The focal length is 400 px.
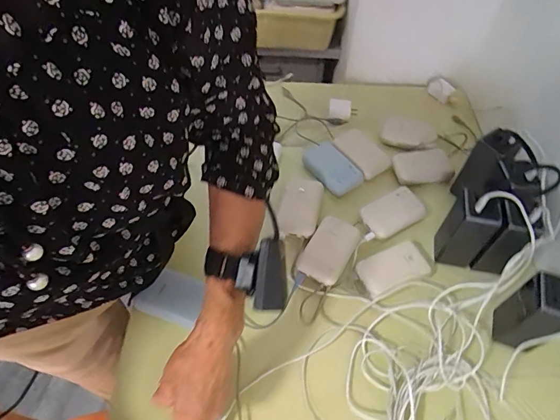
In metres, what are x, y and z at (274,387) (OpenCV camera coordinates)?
(-0.006, 0.220, 0.495)

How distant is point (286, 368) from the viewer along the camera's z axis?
505 millimetres

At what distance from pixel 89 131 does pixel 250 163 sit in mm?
181

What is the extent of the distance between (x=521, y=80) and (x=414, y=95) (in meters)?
0.245

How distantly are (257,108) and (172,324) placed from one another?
0.305m

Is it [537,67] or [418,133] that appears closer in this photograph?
[537,67]

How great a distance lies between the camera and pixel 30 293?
275 mm

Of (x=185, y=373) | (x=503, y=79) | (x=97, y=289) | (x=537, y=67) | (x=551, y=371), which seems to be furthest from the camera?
(x=503, y=79)

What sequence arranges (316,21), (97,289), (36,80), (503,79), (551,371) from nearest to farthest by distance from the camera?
1. (36,80)
2. (97,289)
3. (551,371)
4. (503,79)
5. (316,21)

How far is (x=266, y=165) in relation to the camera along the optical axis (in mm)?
408

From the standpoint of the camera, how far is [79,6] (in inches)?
7.94

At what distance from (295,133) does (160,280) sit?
364 millimetres

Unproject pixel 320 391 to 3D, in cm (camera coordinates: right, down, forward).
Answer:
(5.1, 22.5, 49.3)

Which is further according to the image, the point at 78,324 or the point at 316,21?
the point at 316,21

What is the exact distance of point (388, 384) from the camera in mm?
496

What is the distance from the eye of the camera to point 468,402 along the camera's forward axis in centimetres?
46.9

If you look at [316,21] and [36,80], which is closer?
[36,80]

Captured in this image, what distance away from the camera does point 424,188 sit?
675 millimetres

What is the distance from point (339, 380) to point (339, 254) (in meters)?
0.164

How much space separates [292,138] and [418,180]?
0.246 meters

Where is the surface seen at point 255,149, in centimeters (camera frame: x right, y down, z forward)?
(-2.4, -6.0, 40.1)

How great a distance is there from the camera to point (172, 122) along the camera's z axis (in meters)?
0.286

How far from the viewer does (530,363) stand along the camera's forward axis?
19.61 inches
